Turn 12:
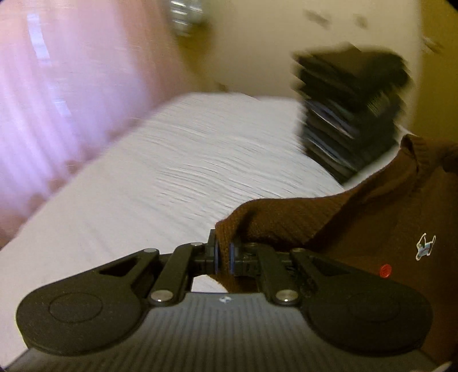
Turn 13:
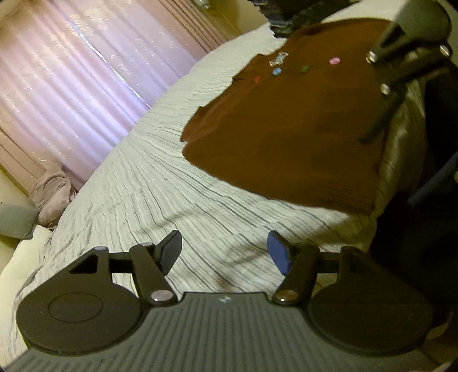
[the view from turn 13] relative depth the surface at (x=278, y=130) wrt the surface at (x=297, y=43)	-15.7 cm
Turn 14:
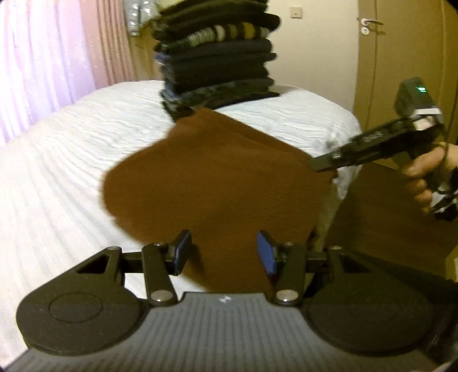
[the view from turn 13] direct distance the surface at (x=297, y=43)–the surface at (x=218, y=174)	38.8 cm
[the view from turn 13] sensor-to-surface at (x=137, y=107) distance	185.0 cm
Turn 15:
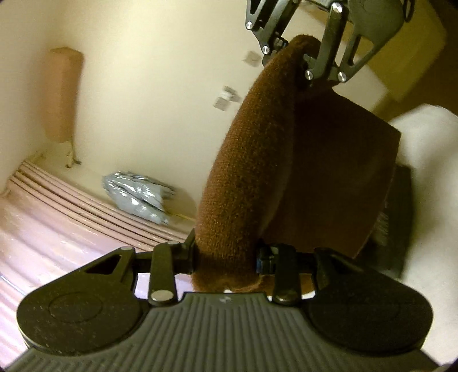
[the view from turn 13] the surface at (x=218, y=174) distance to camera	27.6 cm
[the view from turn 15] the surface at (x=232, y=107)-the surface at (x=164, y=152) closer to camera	The surface at (x=232, y=107)
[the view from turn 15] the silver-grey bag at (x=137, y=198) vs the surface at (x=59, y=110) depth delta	51.6 cm
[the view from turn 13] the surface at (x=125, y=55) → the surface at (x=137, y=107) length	57.3 cm
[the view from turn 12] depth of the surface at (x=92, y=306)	4.6 cm
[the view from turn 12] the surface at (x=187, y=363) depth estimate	3.5 cm
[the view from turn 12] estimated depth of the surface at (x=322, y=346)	3.7 cm
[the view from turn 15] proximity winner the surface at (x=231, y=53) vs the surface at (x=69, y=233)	The surface at (x=231, y=53)
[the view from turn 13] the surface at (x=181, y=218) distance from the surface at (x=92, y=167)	193.6 cm
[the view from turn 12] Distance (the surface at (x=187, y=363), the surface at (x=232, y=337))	1.4 cm
